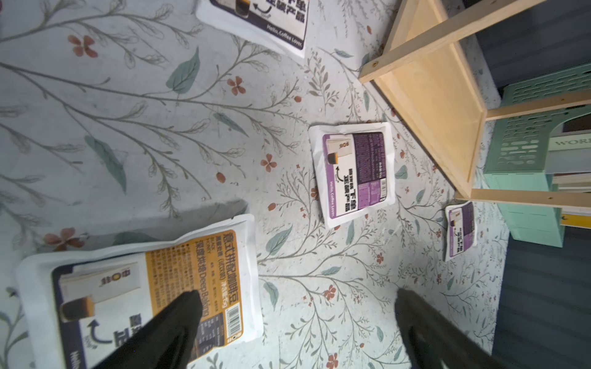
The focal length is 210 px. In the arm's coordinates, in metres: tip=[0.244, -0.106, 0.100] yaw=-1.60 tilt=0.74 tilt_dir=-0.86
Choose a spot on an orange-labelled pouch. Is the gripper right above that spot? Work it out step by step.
Orange-labelled pouch: at (192, 255)
Spot straight below the gripper: (240, 256)
Gap right in the image ~ -0.033 m
Gap up in the image ~ 0.006 m
Image right, in the arm's axes = (cos(yaw), sin(yaw)) = (cos(-1.60), sin(-1.60)) = (-0.029, -1.000)
Image up, in the arm's axes = (-sin(yaw), cos(yaw)) = (1.000, -0.029)
Move = gap right * image right + gap up * image up = -0.033 * (-0.029, -1.000) + 0.006 * (1.000, -0.029) = (0.007, 0.033) m
Goal = tip + move = (0.244, -0.106) + (0.007, 0.033) = (0.251, -0.073) m
Distance to move = sqrt(0.007**2 + 0.033**2) = 0.034 m
Lined up (within 0.02 m)? 0.034 >= 0.02, so no
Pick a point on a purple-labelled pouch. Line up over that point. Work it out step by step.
Purple-labelled pouch: at (358, 173)
Spot straight below the gripper: (240, 256)
Gap right in the image ~ 0.129 m
Gap up in the image ~ 0.062 m
Image right, in the arm's axes = (cos(yaw), sin(yaw)) = (cos(-1.60), sin(-1.60)) = (-0.029, -1.000)
Image up, in the arm's axes = (-sin(yaw), cos(yaw)) = (1.000, -0.029)
Move = gap right * image right + gap up * image up = 0.129 * (-0.029, -1.000) + 0.062 * (1.000, -0.029) = (0.058, -0.131) m
Goal = tip + move = (0.244, -0.106) + (0.058, -0.131) = (0.302, -0.237) m
Distance to move = sqrt(0.058**2 + (-0.131)**2) = 0.143 m
Lined up before moving (within 0.02 m)? 0.143 >= 0.02, so no
